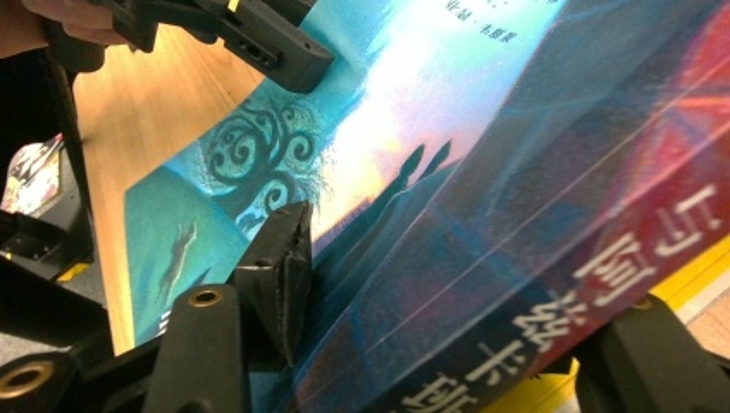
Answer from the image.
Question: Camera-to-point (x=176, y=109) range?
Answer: 10.1 in

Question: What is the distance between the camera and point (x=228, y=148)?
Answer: 8.3 in

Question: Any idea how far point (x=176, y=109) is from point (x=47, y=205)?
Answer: 54.8 in

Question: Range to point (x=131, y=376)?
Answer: 2.6 in

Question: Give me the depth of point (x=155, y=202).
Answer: 8.6 in

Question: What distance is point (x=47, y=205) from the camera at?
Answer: 50.0 in

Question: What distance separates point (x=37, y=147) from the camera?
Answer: 56.4 in

